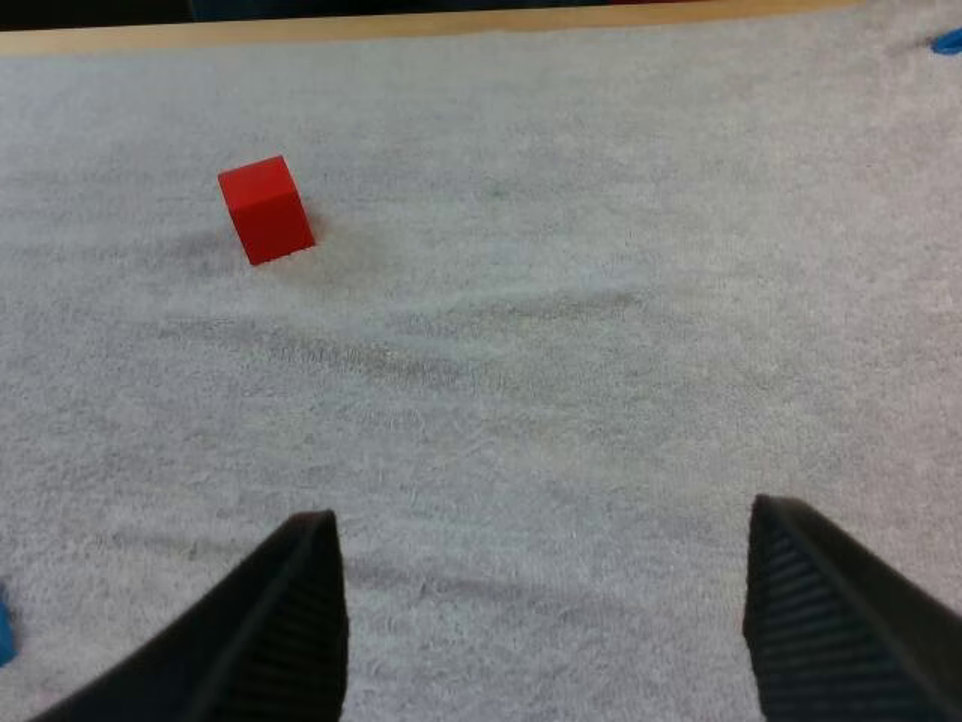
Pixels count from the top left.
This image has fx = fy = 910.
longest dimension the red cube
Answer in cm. 5.6
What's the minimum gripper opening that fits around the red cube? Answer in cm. 3.8
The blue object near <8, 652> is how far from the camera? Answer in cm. 36.7
